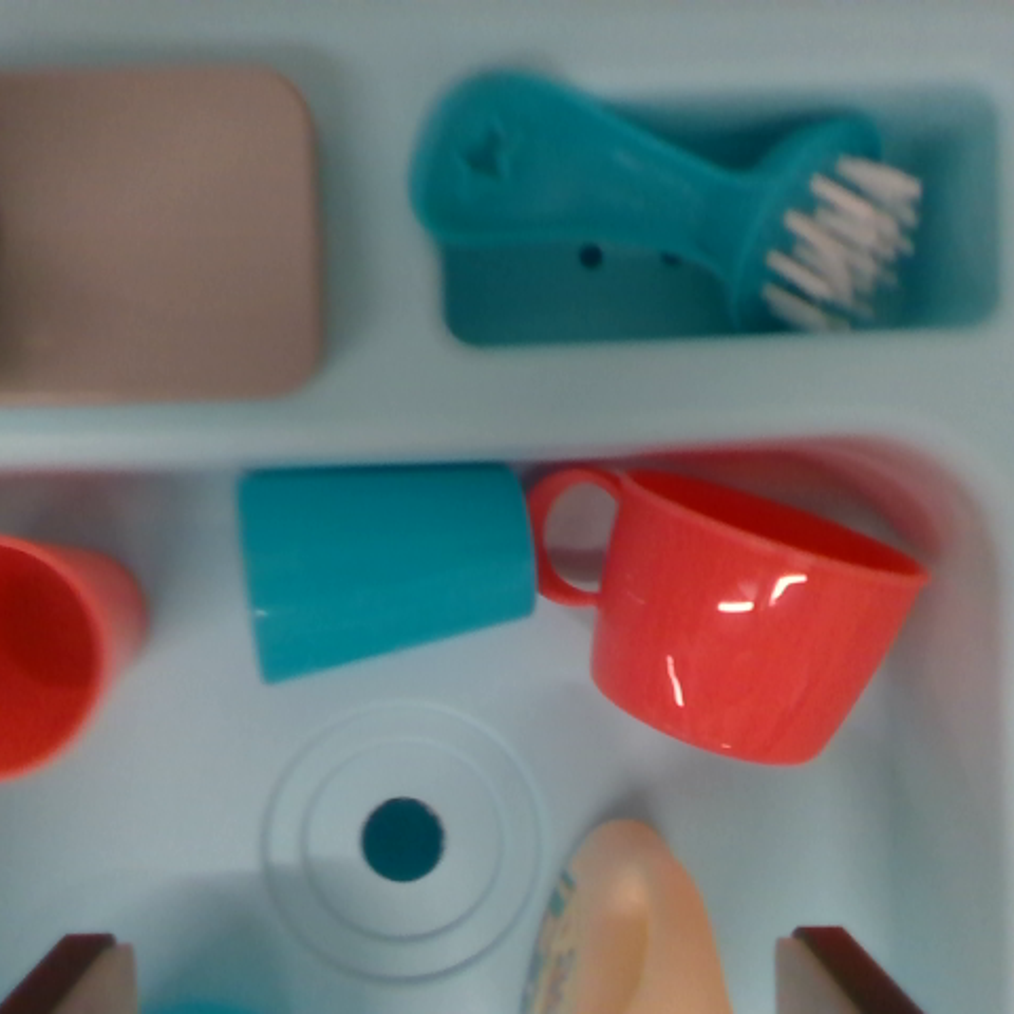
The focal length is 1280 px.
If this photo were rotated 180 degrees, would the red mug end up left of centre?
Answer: Yes.
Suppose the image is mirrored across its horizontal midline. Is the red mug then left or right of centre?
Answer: Right.
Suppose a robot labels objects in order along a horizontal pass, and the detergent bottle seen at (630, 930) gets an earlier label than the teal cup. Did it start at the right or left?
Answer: Right.
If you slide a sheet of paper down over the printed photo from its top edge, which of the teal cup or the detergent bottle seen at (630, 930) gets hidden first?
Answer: The teal cup.
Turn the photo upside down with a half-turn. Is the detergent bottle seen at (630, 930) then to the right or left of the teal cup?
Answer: Left.
